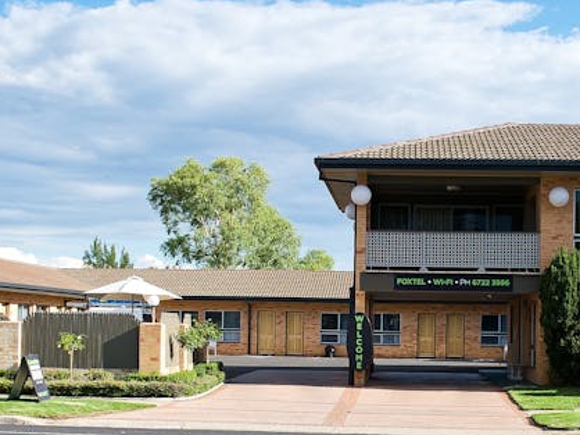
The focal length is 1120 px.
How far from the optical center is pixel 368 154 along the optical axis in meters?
29.0

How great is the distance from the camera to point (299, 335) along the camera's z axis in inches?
2009

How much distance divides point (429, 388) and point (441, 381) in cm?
332

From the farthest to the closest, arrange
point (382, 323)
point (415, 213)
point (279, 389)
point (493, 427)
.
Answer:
point (382, 323), point (415, 213), point (279, 389), point (493, 427)

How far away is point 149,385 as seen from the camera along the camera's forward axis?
2388cm

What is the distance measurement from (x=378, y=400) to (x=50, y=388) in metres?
6.98

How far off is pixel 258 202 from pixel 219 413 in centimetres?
4995

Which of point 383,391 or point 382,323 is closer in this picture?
point 383,391

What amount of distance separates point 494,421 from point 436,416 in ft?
5.00

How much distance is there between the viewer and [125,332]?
92.1ft

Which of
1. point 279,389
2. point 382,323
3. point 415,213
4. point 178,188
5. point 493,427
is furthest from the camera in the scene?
point 178,188

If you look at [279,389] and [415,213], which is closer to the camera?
[279,389]

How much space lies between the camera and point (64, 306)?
47804mm

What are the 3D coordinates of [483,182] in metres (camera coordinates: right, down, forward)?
(5.40, -0.96, 30.98)

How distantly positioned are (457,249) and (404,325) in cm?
2025

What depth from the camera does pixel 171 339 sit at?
97.1ft

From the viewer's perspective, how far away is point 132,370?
2795 centimetres

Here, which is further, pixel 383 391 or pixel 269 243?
pixel 269 243

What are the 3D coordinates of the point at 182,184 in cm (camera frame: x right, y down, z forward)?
(-665, -208, 7001)

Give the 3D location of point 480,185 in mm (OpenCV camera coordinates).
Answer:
(5393, -895, 31402)

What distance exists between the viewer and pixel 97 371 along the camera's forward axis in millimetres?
26824

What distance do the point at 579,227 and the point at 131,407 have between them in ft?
44.3

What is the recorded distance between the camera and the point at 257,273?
54733 millimetres
